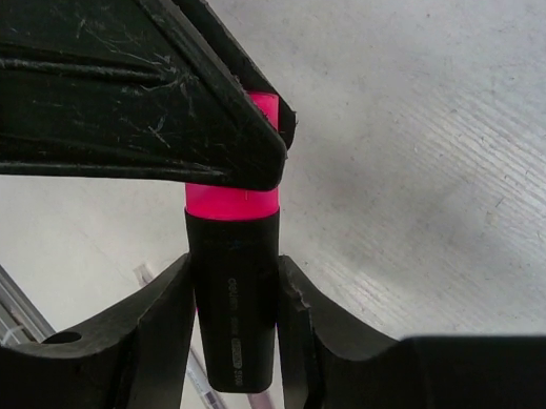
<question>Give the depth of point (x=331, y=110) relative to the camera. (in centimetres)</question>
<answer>24.0 centimetres or so.</answer>
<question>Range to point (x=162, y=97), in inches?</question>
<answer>Looks like 3.7 inches.</answer>
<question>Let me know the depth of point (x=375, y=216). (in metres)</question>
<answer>Estimated at 0.233 metres.</answer>
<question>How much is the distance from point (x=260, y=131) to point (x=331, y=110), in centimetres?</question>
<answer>Looks like 15.1 centimetres.</answer>
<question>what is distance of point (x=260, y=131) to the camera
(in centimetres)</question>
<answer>Around 9.7 centimetres.</answer>
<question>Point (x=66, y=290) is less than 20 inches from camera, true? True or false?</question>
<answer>True.</answer>
